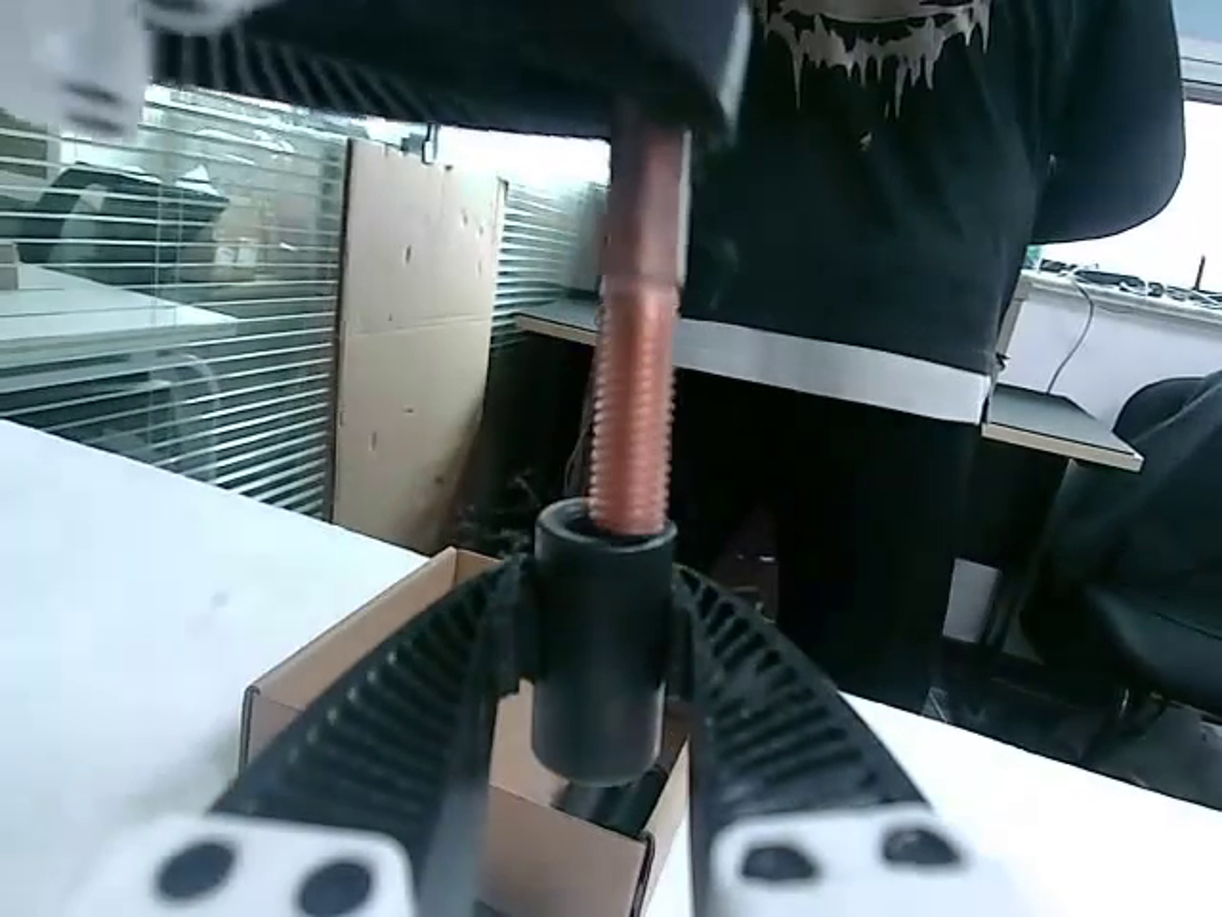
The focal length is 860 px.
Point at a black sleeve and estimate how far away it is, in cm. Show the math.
Pixel: (1117, 138)
Edge pixels: (1064, 113), (1182, 137)
Size in pixels = sqrt((1182 - 1064)**2 + (137 - 113)**2) = 120 px
Actual size ~ 10.5 cm
Distance = focal length * actual size / size in pixels = 860 * 10.5 / 120 = 75.2 cm
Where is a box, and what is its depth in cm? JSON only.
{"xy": [587, 870], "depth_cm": 27.4}
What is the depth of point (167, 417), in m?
0.93
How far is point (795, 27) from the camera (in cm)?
72.4
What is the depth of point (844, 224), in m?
0.75
